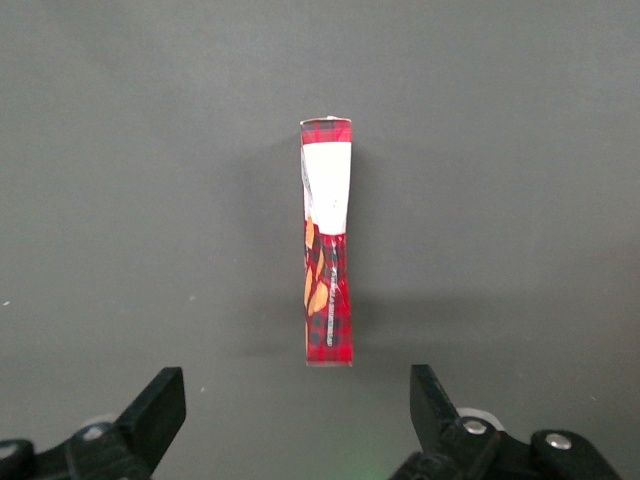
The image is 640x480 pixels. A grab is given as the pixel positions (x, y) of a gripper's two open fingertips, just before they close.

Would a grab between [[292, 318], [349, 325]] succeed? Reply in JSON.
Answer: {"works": false, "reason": "off_balance"}

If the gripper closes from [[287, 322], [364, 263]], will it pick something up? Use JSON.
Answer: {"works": true}

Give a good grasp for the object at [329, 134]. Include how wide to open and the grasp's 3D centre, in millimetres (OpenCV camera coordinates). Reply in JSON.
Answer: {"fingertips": [[298, 245], [356, 244]], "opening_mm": 52, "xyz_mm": [4, 0, 348]}

